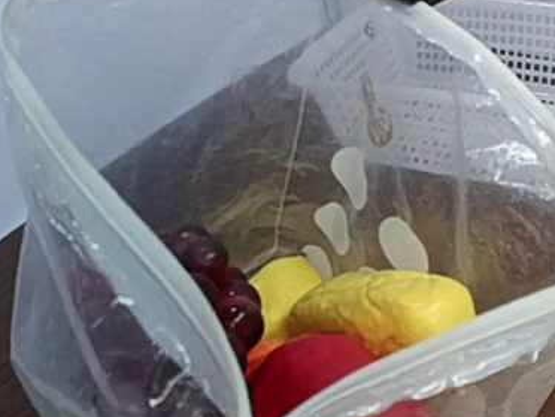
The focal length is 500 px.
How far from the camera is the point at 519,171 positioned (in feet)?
0.46

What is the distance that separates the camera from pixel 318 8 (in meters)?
0.17

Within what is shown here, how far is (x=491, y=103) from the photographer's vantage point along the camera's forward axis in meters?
0.14

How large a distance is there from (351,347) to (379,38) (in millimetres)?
106

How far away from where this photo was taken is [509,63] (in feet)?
1.74

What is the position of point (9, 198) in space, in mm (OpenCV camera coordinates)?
(-323, -16, 547)

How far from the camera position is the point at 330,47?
179mm

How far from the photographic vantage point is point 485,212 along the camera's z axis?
157 mm

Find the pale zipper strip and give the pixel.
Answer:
[91,190]

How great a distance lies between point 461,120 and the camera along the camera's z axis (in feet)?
0.49

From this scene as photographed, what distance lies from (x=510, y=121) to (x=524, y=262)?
0.04m

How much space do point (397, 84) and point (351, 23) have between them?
0.03m

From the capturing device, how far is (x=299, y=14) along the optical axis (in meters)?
0.17

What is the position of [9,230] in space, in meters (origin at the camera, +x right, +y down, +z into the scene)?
(-0.326, 0.025, 0.552)

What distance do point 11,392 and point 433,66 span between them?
37.9 cm
